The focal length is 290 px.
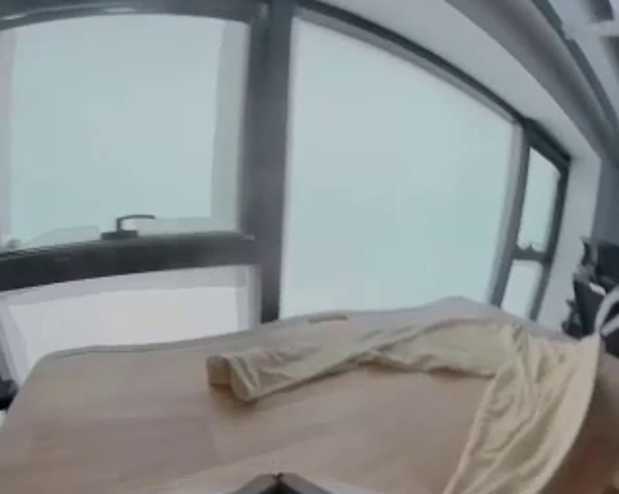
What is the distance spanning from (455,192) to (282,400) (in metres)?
1.472

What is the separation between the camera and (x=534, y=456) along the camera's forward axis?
0.274 meters

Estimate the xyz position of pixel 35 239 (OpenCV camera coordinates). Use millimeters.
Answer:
(-805, -80, 679)

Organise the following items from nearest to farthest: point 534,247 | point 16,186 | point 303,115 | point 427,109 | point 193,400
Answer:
point 193,400 → point 16,186 → point 303,115 → point 427,109 → point 534,247

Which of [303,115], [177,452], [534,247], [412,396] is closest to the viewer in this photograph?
[177,452]

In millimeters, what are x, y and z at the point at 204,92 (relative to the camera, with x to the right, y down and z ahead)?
(-312, -506, 892)

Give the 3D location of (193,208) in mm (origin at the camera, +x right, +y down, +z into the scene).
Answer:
(-369, -137, 921)

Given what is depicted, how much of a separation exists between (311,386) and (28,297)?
0.884m

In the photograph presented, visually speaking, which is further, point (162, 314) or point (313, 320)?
point (162, 314)

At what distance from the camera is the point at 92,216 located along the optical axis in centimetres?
76.7

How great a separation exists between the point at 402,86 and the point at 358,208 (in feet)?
1.942

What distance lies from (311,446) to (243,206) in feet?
2.523

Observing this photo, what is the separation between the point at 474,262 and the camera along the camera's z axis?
1711mm

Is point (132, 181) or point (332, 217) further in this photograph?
point (332, 217)

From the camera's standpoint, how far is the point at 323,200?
114.2 cm

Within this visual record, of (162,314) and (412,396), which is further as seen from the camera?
(162,314)

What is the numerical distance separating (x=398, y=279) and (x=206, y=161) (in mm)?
984

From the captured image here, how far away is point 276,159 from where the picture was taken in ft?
3.080

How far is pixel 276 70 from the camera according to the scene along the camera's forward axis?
0.906 m

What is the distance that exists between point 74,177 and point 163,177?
0.884 ft

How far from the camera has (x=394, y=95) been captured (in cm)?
125.0

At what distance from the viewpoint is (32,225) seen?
2.211 feet

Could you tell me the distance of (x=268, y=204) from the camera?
0.944m
